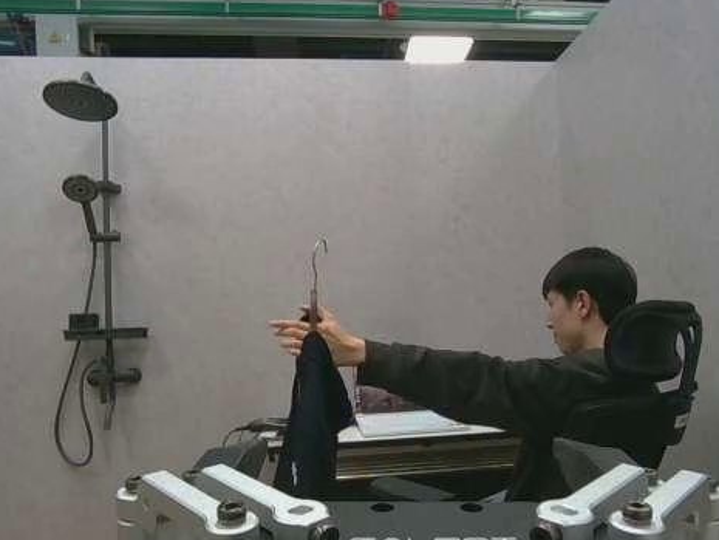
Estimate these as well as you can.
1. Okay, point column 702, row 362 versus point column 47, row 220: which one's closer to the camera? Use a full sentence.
Between point column 47, row 220 and point column 702, row 362, the nearer to the camera turns out to be point column 702, row 362.
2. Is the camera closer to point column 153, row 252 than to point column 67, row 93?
No
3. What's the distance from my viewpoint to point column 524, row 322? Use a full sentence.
The estimated depth of point column 524, row 322 from the camera is 2.43 metres.
